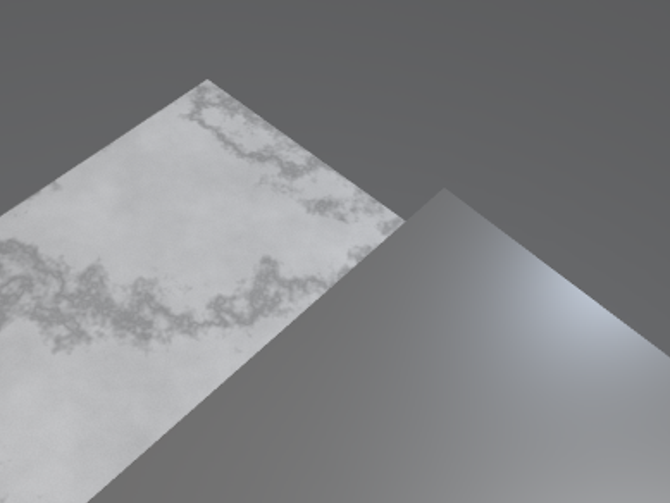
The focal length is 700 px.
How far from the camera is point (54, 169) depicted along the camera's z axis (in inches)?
46.74

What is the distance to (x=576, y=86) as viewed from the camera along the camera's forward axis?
1630mm

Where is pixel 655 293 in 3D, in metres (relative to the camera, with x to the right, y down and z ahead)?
(0.571, 0.076, 1.328)

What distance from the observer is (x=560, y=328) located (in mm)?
404

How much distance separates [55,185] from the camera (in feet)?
1.258

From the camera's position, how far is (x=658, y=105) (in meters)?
1.652

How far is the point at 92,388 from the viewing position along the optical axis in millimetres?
323

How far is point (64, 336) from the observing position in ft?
1.096

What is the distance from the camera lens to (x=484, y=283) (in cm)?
41.0

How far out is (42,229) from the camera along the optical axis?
365mm
